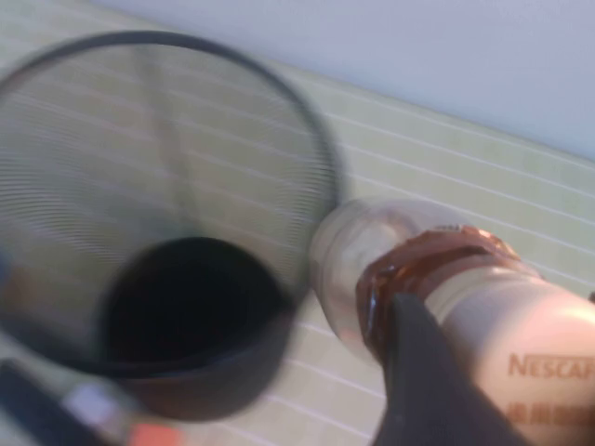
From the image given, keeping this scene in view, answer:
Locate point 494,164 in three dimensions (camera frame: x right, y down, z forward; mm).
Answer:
(244, -86, 697)

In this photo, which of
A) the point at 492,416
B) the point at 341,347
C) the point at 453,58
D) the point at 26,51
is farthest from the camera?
the point at 26,51

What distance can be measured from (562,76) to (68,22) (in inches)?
24.29

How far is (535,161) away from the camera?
0.703 metres

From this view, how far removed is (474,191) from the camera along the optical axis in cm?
67.5

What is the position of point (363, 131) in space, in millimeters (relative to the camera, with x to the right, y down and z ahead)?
(86, -131, 712)

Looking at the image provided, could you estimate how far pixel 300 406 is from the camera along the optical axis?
0.540m

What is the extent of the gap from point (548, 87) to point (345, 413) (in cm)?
42.7

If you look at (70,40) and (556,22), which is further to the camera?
(70,40)

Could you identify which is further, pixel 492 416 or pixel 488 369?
pixel 488 369

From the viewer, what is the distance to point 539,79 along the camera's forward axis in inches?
25.17

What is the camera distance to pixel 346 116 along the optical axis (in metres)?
0.723

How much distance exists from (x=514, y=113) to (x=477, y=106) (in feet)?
0.146

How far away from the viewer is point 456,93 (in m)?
0.691

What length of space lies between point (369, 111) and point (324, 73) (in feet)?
0.247

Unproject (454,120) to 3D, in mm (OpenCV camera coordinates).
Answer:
(204, -148, 729)

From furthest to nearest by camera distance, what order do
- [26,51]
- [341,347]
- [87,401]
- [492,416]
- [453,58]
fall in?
[26,51], [453,58], [341,347], [87,401], [492,416]

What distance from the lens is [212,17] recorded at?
692mm

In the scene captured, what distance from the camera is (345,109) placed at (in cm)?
72.9

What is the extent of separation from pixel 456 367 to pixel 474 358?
0.016 meters

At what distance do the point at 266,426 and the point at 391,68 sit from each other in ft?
1.434

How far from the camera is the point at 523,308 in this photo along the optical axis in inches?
4.03

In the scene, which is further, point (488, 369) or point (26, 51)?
point (26, 51)
